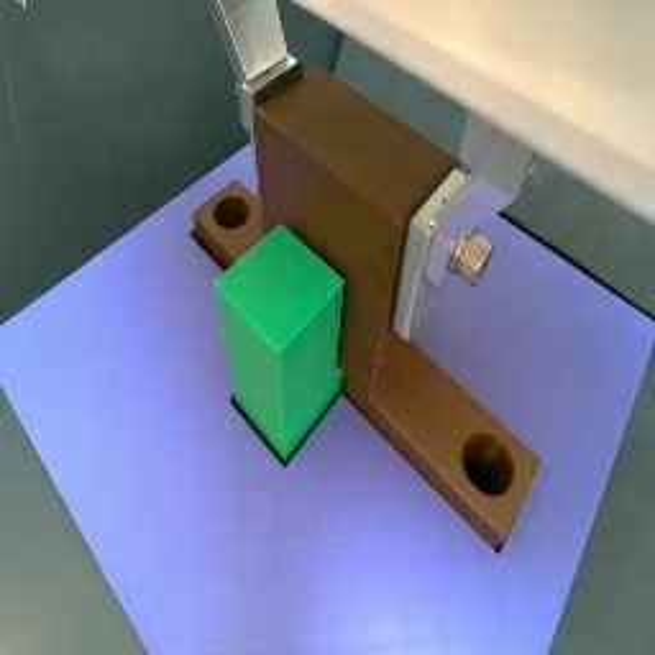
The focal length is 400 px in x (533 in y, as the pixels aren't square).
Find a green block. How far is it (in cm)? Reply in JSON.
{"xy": [282, 336], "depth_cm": 11.8}
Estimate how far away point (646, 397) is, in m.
0.242
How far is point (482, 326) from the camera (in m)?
0.192
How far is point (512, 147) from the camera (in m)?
0.086
